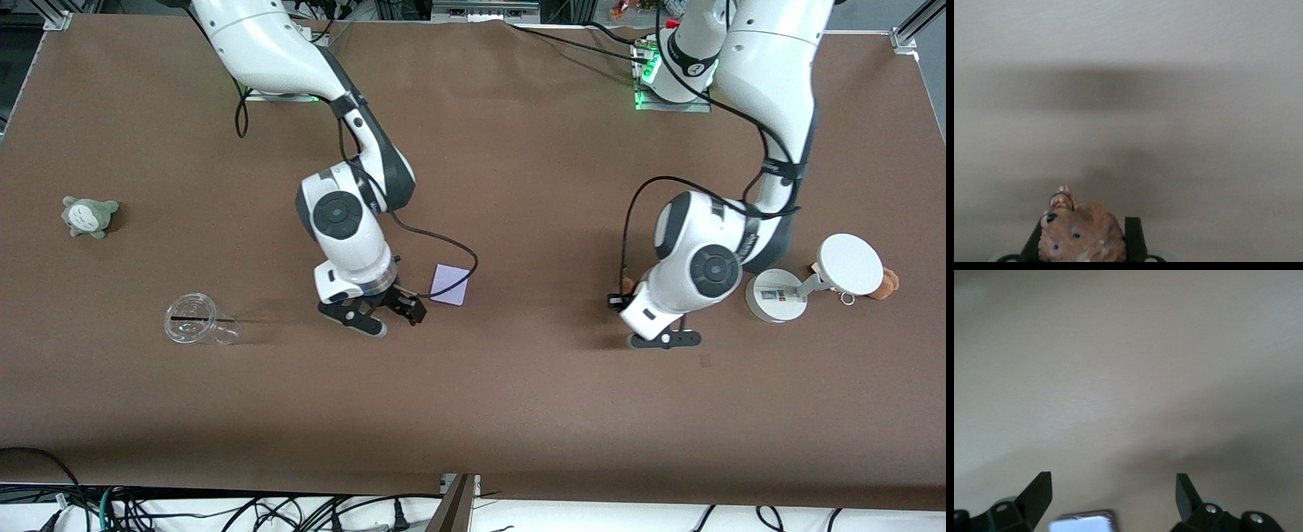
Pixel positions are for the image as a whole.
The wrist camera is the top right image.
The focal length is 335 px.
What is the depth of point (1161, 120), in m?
0.226
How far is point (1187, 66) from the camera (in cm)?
21.9
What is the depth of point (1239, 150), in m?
0.232
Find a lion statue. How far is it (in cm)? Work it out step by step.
Location: (1082, 249)
Endpoints: (1038, 249), (1126, 249)
Apparent size = 1126 - 1038 = 88 px
Physical size ≈ 3.4 cm
Depth = focal length * physical size / apparent size = 335 * 3.4 / 88 = 12.9 cm
